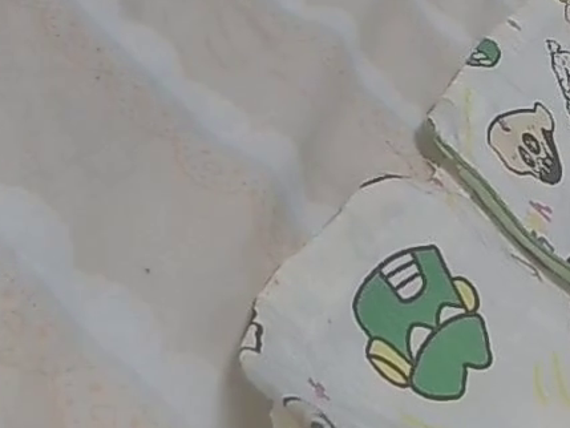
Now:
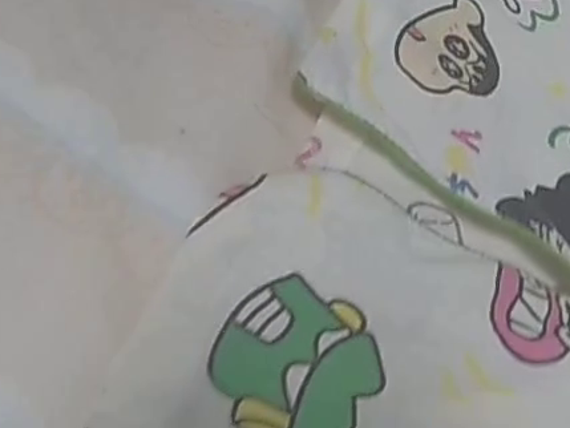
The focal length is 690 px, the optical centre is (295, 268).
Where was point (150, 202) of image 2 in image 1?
[95, 342]
